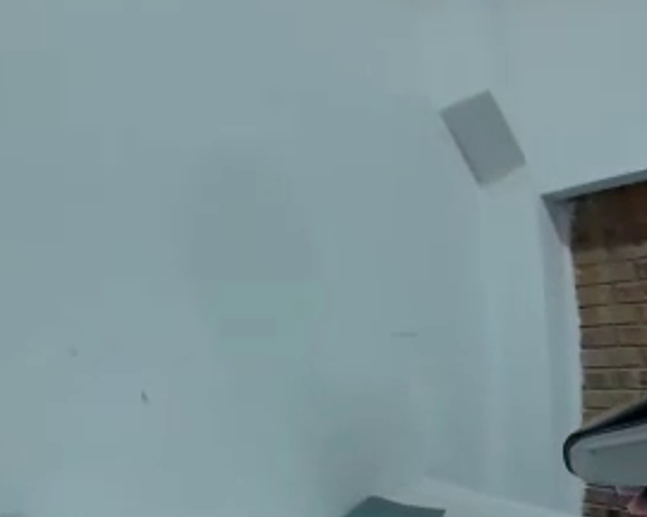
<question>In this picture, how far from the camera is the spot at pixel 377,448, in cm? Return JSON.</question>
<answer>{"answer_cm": 61.5}</answer>
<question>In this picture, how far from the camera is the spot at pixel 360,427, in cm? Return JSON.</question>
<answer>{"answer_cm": 60.3}</answer>
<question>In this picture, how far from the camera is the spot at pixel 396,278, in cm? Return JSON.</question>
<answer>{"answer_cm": 74.3}</answer>
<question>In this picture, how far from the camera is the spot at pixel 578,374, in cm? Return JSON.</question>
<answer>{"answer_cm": 92.8}</answer>
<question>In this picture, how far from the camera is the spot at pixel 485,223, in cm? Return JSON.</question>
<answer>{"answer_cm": 101.8}</answer>
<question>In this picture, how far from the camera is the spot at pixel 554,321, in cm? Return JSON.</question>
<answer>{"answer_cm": 86.8}</answer>
